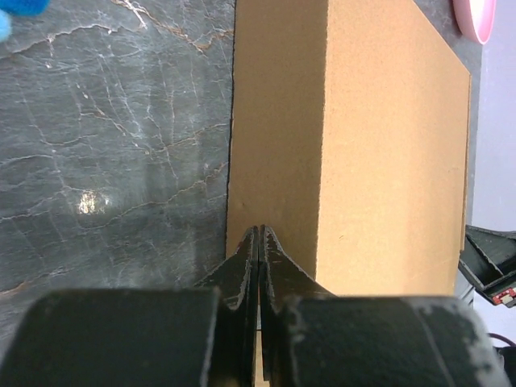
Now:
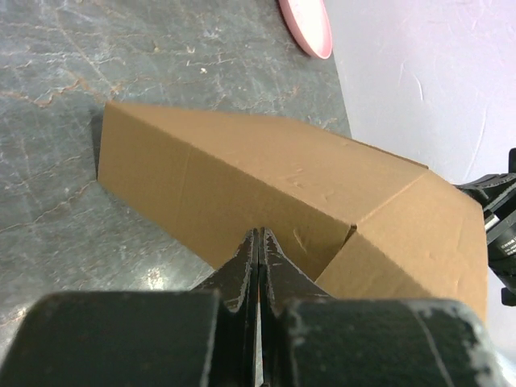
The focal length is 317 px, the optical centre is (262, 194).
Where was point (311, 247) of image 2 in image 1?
moved
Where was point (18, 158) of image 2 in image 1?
[164, 116]
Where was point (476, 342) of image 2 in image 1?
on the gripper
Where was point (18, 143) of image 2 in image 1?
[167, 96]
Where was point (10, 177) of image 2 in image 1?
[152, 140]
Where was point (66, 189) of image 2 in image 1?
[206, 165]
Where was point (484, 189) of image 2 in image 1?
out of view
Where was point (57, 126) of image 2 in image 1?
[210, 81]
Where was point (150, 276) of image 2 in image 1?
hidden
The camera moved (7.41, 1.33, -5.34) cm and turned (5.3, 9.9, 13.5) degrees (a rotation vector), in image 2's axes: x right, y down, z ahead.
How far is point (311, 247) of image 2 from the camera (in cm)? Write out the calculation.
In image 1: it moved, so can't triangulate
Depth by eye ≈ 14.2 cm
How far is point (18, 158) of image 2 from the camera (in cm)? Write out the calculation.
In image 1: (164, 116)
Lens distortion: small
Without the rotation = (164, 116) rotated by (-5.3, -9.9, -13.5) degrees = (89, 175)
Parallax in x = 89 − 18 = 71 px
Pixels from centre = 89 − 262 = -173 px
Depth = (focal length × move right − pixels from centre × move ahead) / parallax = (317 × 7.41 − (-173) × (-5.34)) / 71 = (2348.97 − 923.82) / 71 = 1425.15 / 71 = 20.1 cm
